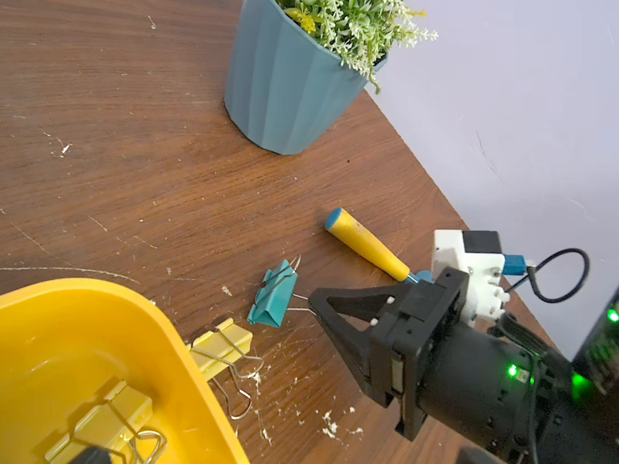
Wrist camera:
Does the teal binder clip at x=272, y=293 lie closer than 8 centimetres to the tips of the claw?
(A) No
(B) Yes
(A)
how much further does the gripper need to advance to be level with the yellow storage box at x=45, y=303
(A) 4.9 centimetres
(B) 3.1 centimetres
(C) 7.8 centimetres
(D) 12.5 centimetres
(C)
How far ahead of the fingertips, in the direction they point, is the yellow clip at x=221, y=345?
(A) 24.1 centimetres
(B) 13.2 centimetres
(B)
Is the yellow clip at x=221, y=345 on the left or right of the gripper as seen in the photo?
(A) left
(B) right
(A)
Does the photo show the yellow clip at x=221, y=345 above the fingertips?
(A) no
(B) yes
(B)
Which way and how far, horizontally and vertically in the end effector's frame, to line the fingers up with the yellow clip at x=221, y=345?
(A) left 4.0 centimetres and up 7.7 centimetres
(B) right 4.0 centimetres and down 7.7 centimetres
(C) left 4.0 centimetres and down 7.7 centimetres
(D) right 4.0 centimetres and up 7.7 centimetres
(C)
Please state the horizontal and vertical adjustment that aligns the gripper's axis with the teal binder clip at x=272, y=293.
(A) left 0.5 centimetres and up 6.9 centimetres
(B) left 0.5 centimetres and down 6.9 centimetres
(B)
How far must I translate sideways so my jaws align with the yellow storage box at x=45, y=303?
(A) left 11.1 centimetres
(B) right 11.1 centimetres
(A)
